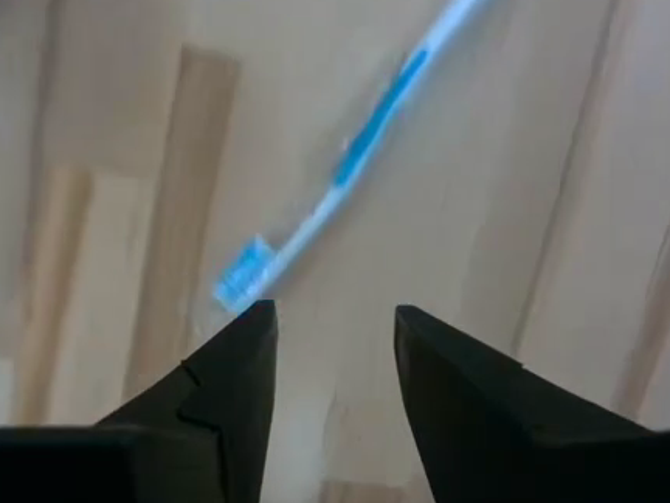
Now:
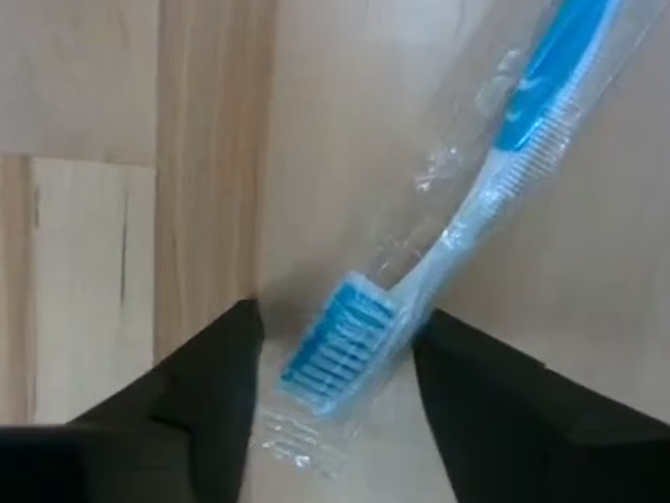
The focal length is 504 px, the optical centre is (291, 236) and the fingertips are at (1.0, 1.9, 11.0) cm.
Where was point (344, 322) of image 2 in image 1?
[250, 264]
